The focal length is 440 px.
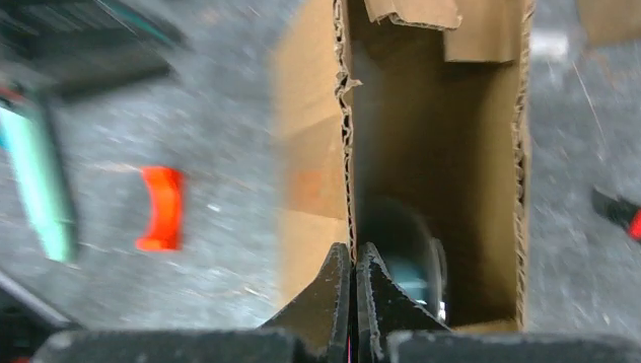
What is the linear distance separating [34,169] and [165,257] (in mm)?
167

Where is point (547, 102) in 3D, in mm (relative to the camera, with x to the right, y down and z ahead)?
(181, -63, 337)

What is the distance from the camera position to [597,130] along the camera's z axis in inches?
12.60

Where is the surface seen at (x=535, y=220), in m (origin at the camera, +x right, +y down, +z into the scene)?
(0.165, 0.030, 0.322)

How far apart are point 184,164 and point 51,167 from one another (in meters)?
0.15

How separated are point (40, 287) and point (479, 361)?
53.8 centimetres

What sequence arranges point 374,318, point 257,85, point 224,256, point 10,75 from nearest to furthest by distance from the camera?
point 374,318, point 10,75, point 224,256, point 257,85

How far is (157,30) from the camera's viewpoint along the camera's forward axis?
0.776 feet

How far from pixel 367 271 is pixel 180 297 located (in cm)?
34.2

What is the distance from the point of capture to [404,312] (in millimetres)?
85

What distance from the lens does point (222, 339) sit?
3.5cm

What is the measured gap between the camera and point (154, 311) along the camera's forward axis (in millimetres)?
418

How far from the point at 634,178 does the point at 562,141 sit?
0.190 feet

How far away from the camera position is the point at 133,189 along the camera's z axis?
17.93 inches

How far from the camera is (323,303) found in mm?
91

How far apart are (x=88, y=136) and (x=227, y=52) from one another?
0.18 m

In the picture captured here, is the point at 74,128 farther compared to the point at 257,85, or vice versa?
the point at 74,128

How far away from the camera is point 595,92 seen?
326 mm

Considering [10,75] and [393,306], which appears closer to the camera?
[393,306]

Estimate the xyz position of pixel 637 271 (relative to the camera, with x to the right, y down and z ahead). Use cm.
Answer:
(22.8, 6.4, 29.1)

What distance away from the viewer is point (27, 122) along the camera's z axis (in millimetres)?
485

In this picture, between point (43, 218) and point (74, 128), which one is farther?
point (74, 128)

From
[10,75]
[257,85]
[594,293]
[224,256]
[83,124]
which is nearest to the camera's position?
[10,75]
